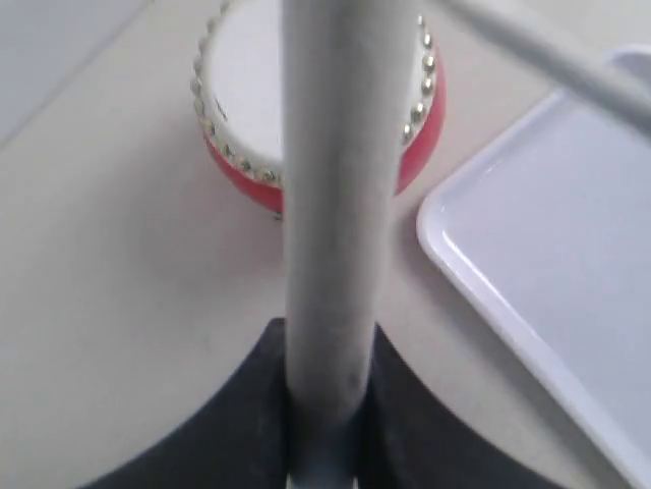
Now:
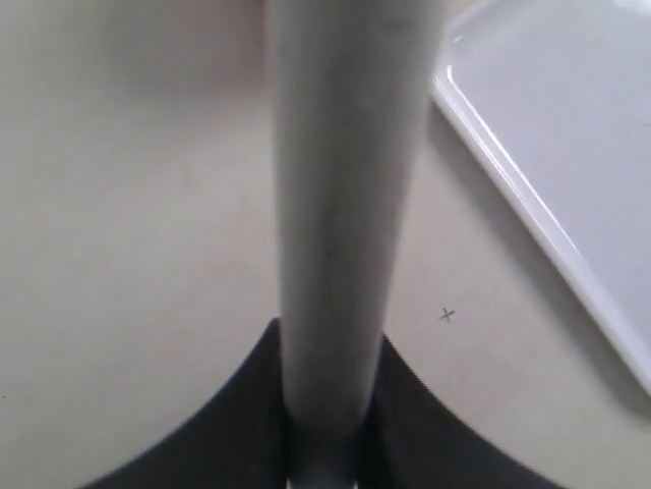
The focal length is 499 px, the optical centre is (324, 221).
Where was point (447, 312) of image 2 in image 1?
hidden
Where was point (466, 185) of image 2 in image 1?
[473, 337]
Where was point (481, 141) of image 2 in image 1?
[483, 293]
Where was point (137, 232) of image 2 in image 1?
[164, 404]
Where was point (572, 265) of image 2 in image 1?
[588, 414]
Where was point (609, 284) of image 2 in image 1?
[628, 431]
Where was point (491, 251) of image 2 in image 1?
[506, 402]
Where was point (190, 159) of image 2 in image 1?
[208, 328]
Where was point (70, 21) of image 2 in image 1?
[93, 207]
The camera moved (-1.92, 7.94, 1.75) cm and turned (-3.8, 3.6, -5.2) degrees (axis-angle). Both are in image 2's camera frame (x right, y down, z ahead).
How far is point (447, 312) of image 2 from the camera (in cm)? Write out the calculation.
Match in image 1: hidden, so can't triangulate
Depth by eye ~ 29.7 cm
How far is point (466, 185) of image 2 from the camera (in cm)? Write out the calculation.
Match in image 1: (473, 337)
Lens distortion: small
Without the rotation = (473, 337) rotated by (3.8, -3.6, 5.2) degrees = (428, 312)
Disparity in y = 312 - 185 = 127 px
Pixels from centre = 312 - 221 = 91 px
Depth = (focal length * move down - pixels from centre * move ahead) / disparity = (499 * 7.94 - 91 * 1.75) / 127 = (3962.06 - 159.25) / 127 = 3802.81 / 127 = 29.9 cm
